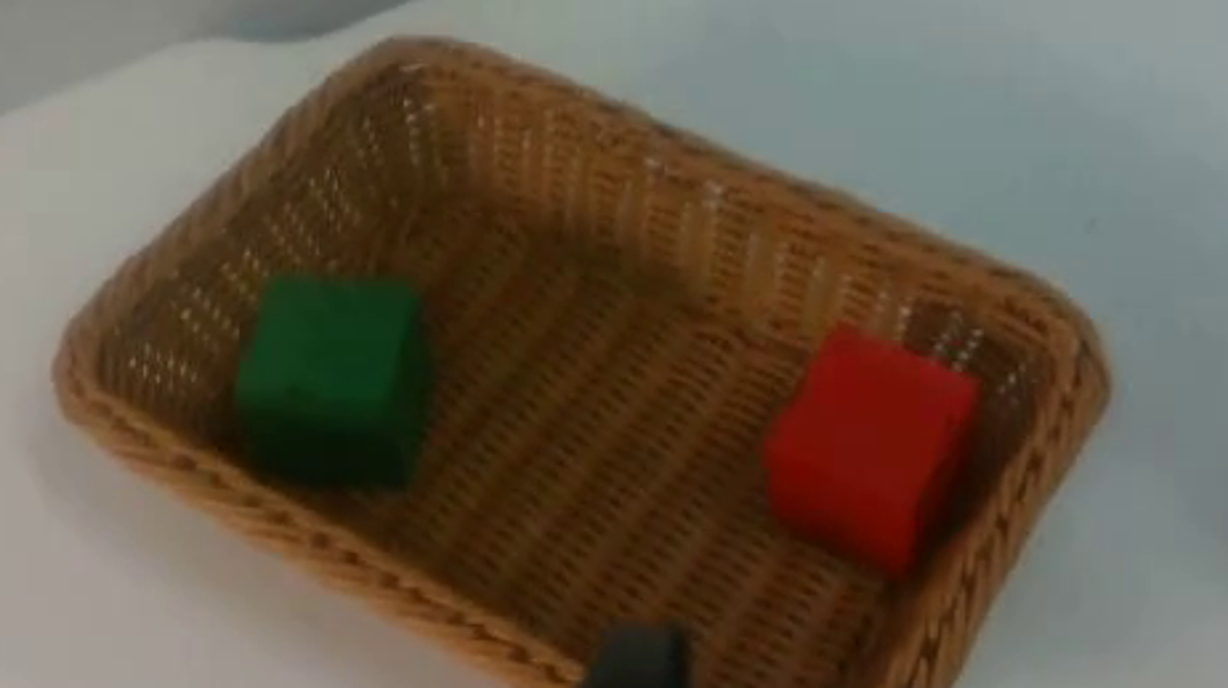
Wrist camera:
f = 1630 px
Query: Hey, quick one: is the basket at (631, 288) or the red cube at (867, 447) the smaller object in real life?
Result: red cube
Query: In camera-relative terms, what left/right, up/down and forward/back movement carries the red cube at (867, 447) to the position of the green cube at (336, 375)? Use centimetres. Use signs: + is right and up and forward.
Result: (-16.0, +2.0, +2.2)
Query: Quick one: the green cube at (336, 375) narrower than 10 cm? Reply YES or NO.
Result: YES
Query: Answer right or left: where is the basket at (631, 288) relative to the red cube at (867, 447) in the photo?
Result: left
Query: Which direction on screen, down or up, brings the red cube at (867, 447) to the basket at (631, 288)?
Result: up
